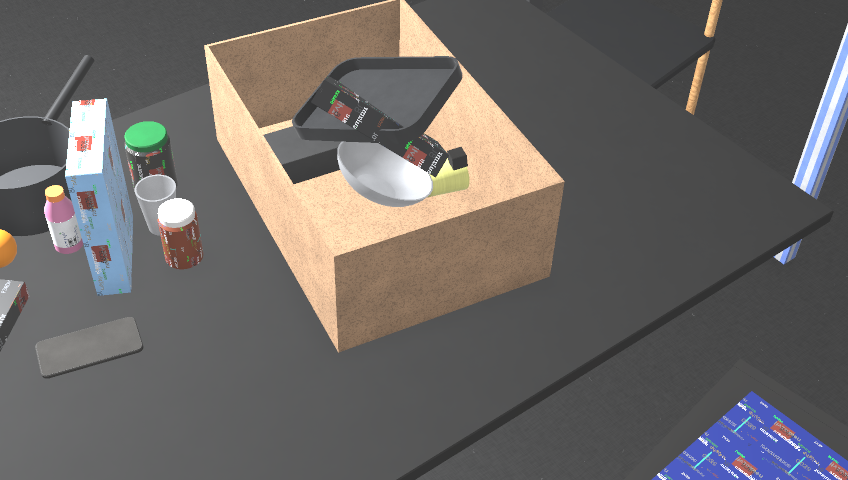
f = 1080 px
Distance between the phone located at (x=88, y=347) and the bowl located at (x=382, y=174) please
Straight line: 1.9 feet.
The bowl located at (x=382, y=174) is how far from the camera?
Roughly 6.4 feet.
What's the distance to the phone located at (x=88, y=347) from the camera position?
Roughly 5.7 feet from the viewpoint.
What's the 3D distance the surface at (x=360, y=291) to the surface at (x=407, y=148)?
About 0.9 feet, straight-line.
